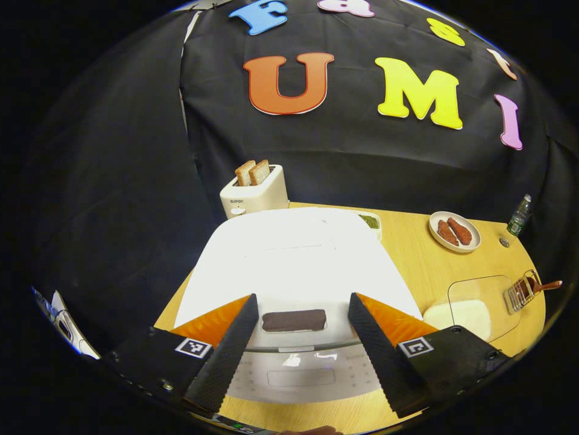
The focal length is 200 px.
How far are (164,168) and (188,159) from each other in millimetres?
110

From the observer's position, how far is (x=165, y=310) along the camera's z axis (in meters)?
0.326

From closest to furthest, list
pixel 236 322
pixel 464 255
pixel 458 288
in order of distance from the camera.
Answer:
1. pixel 236 322
2. pixel 458 288
3. pixel 464 255

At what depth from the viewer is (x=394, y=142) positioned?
56.3cm

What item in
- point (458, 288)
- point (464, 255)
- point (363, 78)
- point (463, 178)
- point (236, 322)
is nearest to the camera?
point (236, 322)

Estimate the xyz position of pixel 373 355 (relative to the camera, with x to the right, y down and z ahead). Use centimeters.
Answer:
(4.5, 9.1, 7.5)

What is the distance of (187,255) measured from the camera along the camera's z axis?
2.545 feet

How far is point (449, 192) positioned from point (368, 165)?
385 millimetres

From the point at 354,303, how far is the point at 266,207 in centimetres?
36.1

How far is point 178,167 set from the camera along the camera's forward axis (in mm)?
639

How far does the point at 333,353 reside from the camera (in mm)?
115

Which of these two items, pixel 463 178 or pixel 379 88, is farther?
pixel 463 178

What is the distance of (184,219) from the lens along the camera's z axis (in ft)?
2.393

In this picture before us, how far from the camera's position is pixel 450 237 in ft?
1.396

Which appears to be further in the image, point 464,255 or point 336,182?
point 336,182

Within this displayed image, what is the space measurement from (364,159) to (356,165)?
0.124 feet

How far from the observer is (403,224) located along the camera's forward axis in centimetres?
53.3

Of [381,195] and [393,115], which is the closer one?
[393,115]

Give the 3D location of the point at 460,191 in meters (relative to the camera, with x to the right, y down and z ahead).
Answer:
(0.709, -0.132, 0.563)

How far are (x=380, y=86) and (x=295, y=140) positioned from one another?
15.30 inches

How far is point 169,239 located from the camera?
69.0cm

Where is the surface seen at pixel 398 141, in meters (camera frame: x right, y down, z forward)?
(0.378, -0.311, 0.555)

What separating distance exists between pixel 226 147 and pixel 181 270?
2.115 ft
